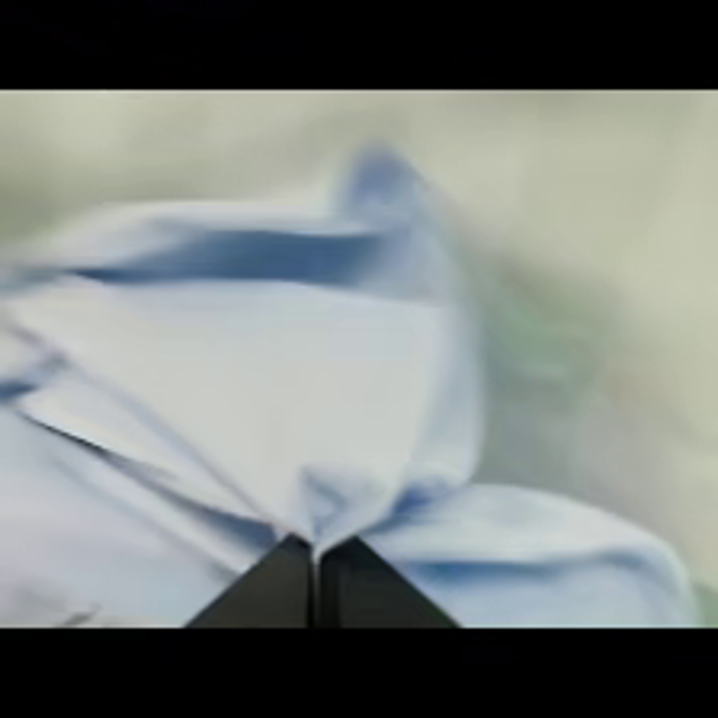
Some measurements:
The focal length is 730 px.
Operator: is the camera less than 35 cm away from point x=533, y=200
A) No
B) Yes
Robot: B
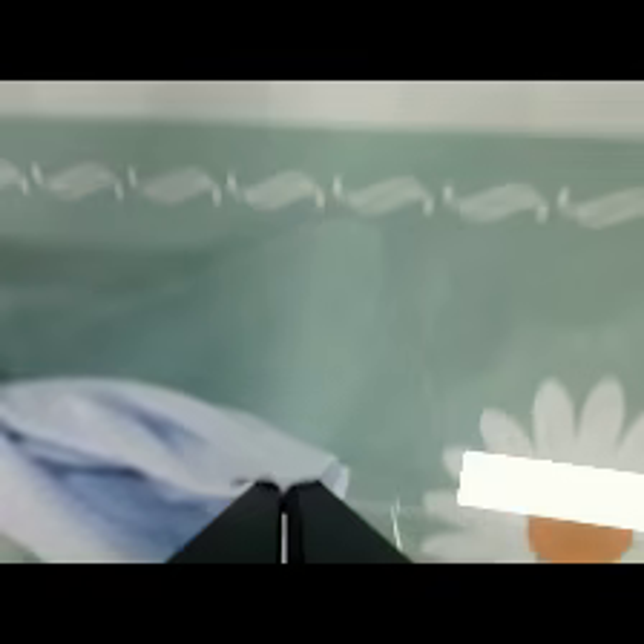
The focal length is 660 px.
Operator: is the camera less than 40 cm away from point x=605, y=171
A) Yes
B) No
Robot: A
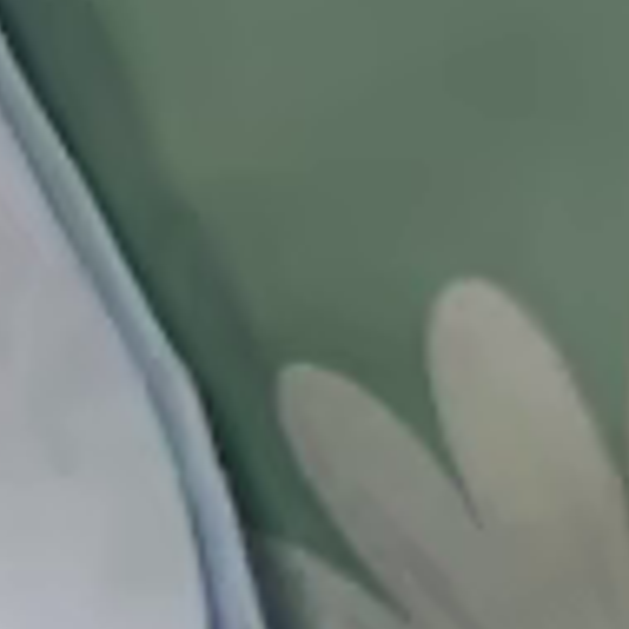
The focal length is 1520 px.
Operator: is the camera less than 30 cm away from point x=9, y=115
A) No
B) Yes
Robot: B
